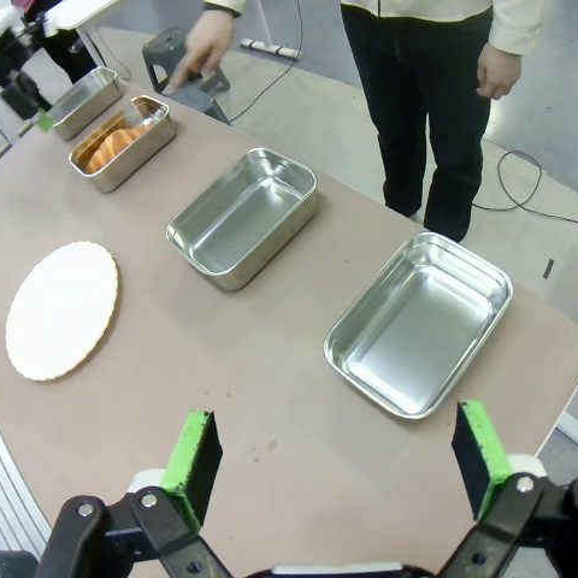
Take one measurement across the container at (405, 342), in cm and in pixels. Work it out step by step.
Actual size ≈ 13.0 cm
Edge pixels: (367, 286), (471, 360)
Size in pixels = √((471 − 367)² + (360 − 286)²) = 128 px
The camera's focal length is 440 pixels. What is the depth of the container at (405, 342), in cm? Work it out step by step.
Distance = focal length × actual size ÷ size in pixels = 440 × 13.0 ÷ 128 = 44.7 cm
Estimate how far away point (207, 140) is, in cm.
68.3
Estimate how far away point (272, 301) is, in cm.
52.0
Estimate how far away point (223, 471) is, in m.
0.436
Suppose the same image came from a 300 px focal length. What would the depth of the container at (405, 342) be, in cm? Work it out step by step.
Distance = focal length × actual size ÷ size in pixels = 300 × 13.0 ÷ 128 = 30.5 cm
